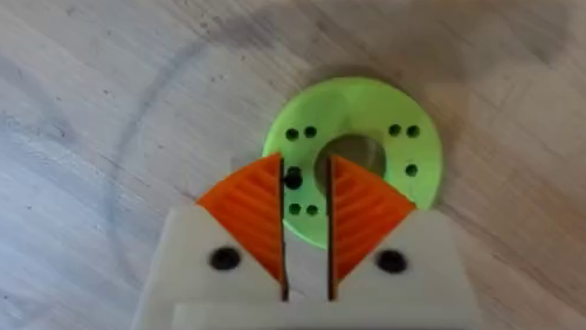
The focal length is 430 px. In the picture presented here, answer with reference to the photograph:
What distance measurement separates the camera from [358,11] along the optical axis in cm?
20.2

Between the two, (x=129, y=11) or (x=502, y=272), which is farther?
(x=502, y=272)

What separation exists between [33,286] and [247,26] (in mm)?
193

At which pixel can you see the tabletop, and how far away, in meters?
(59, 81), 0.216 meters

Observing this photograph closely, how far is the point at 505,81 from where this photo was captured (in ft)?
0.69

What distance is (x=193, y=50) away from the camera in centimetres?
21.0

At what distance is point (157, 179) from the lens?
0.23 m

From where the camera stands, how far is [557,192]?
226 millimetres

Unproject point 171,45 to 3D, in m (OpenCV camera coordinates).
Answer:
(-0.060, -0.059, 0.209)

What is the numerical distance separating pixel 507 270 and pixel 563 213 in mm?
43

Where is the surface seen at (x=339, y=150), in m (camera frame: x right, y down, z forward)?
(0.022, -0.007, 0.201)

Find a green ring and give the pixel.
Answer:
[358, 158]

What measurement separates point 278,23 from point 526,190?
6.14 inches

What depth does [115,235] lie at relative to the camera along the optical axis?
9.49 inches

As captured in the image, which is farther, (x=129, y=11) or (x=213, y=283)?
(x=129, y=11)

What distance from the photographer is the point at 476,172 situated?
22.4 centimetres

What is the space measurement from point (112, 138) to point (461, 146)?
0.595 ft

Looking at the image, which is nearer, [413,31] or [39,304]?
[413,31]

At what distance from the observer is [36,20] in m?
0.21
